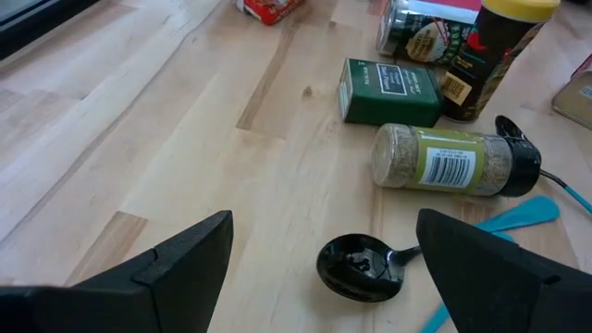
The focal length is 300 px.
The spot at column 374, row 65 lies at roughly 10.6 in from the camera.
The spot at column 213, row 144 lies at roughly 9.2 in from the camera.
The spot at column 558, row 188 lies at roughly 9.5 in from the camera.
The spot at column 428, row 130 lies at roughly 8.0 in from the camera.
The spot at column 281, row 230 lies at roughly 7.7 in from the camera.
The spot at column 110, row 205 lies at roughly 7.6 in from the camera.
